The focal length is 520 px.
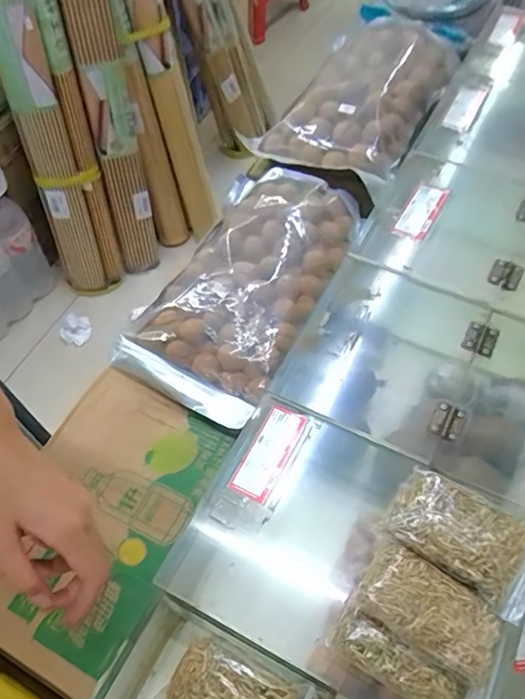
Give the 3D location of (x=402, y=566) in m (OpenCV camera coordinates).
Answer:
(0.099, 0.155, 0.364)

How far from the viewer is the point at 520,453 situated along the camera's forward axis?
506mm

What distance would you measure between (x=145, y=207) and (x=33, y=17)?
0.484 meters

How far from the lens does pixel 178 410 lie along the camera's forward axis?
56.6 cm

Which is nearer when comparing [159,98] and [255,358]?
[255,358]

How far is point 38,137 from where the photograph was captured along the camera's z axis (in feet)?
4.097

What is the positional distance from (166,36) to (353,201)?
897 millimetres

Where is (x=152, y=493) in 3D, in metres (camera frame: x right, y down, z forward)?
(-0.112, 0.147, 0.510)

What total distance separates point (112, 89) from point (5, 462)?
3.899 ft

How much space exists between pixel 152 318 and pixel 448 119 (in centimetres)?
48.7

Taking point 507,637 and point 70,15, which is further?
point 70,15

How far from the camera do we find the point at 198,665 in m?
0.384

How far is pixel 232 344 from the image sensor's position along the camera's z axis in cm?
56.9

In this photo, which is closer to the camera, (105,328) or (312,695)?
(312,695)

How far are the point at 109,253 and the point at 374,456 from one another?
1142 mm

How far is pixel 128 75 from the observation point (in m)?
1.320

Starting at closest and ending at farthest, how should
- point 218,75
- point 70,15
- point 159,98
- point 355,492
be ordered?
point 355,492
point 70,15
point 159,98
point 218,75

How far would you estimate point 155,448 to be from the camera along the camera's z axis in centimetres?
53.9

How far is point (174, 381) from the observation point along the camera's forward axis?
57.5 centimetres

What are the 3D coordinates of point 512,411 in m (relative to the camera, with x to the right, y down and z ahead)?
(0.263, 0.068, 0.563)

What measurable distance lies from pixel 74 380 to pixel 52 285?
0.992ft

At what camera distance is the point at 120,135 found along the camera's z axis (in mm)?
1339

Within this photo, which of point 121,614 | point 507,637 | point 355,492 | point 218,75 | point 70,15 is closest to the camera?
point 507,637
